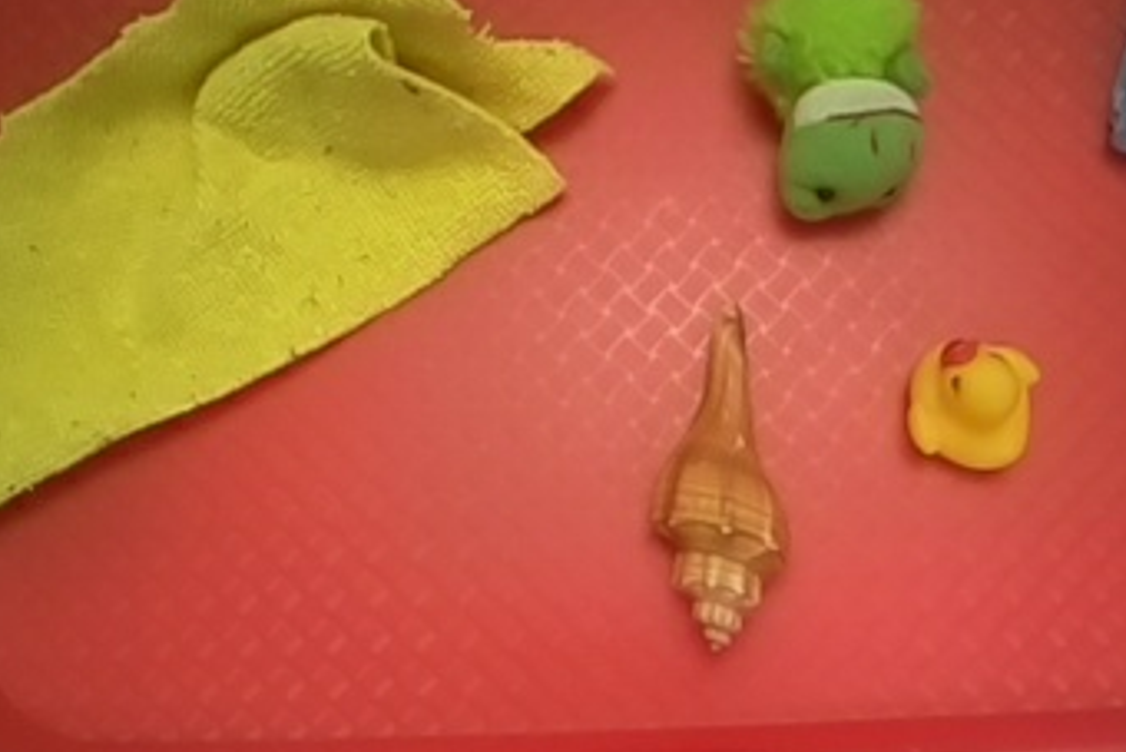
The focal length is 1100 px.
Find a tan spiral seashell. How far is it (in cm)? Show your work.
Location: (716, 505)
Edge pixels: (660, 494), (764, 473)
Apparent size = sqrt((764 - 660)^2 + (494 - 473)^2) = 106 px
Physical size: about 2.6 cm
Distance = focal length * physical size / apparent size = 1100 * 2.6 / 106 = 27.0 cm
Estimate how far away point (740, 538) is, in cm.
26.0
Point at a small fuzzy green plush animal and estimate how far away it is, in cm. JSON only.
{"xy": [839, 57], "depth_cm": 26.0}
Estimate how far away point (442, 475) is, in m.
0.285
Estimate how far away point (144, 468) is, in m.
0.283
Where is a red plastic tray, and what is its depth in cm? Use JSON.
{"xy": [369, 680], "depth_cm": 28.1}
